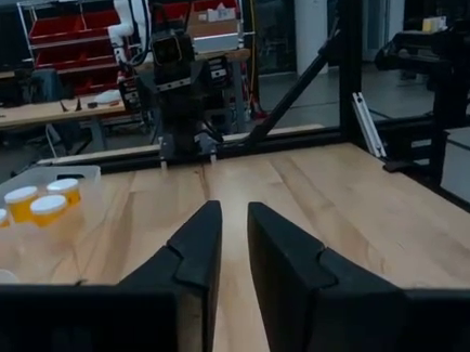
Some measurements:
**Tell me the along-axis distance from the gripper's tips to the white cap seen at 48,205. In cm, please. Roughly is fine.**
~32 centimeters

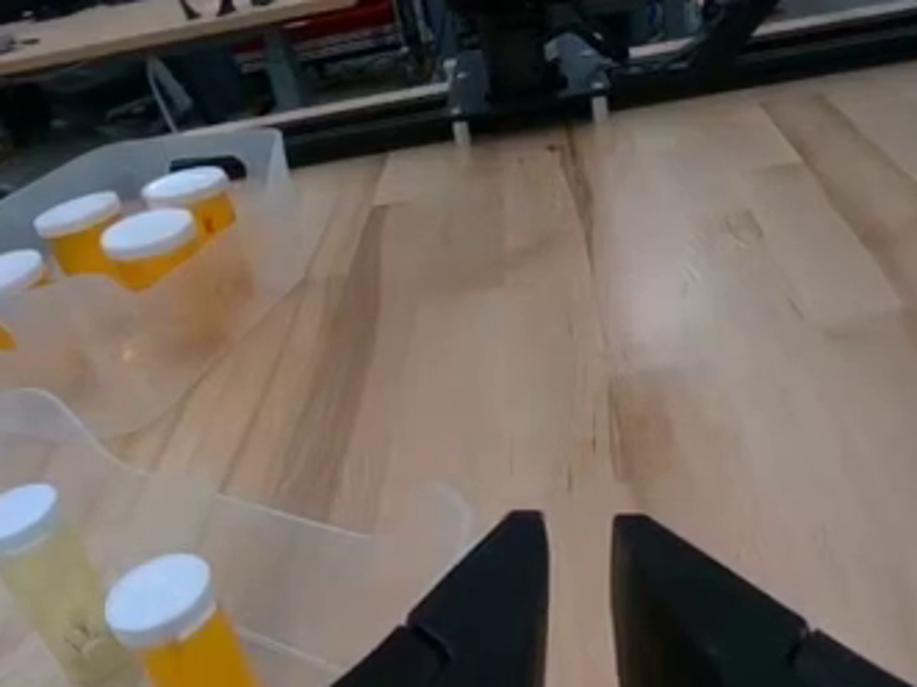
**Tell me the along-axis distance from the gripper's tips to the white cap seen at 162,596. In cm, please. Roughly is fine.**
~9 centimeters

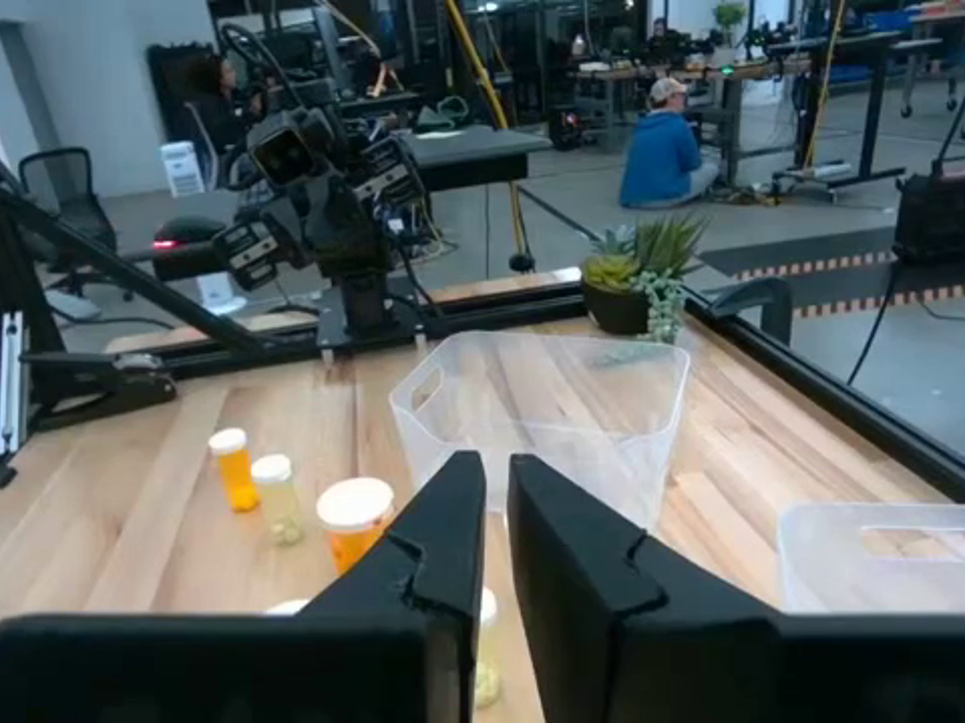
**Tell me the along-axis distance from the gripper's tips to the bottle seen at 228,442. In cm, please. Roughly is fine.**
~33 centimeters

